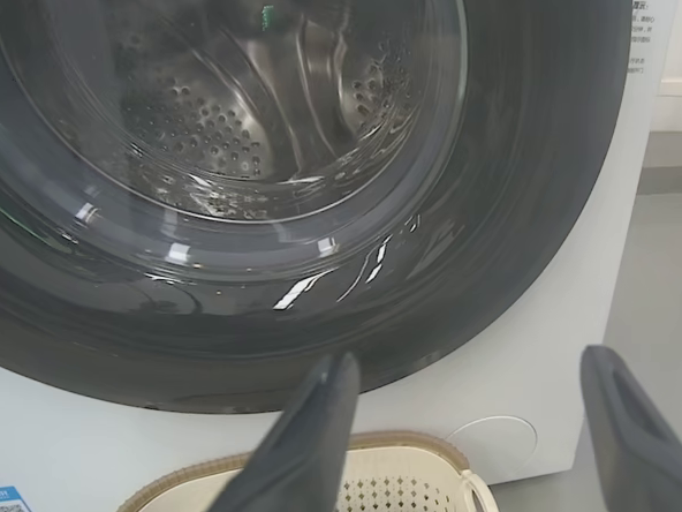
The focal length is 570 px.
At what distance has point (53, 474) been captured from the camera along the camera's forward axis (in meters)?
0.508

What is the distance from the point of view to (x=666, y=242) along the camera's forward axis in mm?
1016

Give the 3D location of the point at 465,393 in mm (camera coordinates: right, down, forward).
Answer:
(110, 125, 499)

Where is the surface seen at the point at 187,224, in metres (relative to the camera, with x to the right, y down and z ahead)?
(-0.106, -0.022, 0.444)

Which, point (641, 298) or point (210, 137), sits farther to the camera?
point (641, 298)

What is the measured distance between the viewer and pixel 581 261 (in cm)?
43.0

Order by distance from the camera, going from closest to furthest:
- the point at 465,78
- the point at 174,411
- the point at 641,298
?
the point at 465,78 < the point at 174,411 < the point at 641,298

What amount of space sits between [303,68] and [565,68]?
0.572 ft

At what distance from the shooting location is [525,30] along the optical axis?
1.032ft

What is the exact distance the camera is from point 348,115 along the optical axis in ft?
1.347

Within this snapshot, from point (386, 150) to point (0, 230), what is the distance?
23.6 cm

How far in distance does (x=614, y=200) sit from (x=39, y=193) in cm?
38.8

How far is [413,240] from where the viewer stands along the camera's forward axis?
0.398 metres

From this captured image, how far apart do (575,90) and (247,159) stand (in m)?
0.233

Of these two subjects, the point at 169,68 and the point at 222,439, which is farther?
the point at 222,439

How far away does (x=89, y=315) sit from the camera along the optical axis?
0.402 metres

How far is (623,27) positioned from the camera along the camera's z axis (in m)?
0.289

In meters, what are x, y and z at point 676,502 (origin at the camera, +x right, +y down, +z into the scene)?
(0.042, 0.032, 0.064)

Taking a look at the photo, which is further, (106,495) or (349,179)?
(106,495)

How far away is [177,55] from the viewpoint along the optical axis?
39.6 centimetres

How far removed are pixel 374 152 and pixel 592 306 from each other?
0.225 m

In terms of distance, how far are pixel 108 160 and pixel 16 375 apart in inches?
6.54

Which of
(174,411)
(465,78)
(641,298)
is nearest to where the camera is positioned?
(465,78)
